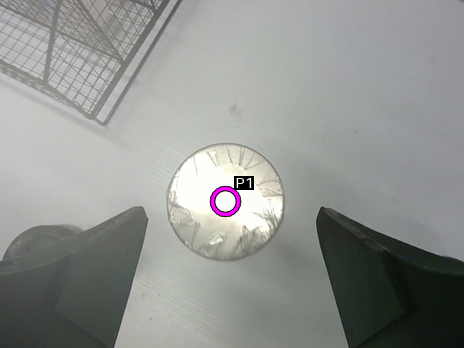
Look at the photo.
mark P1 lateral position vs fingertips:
left by 0.2 cm
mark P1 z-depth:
16.2 cm
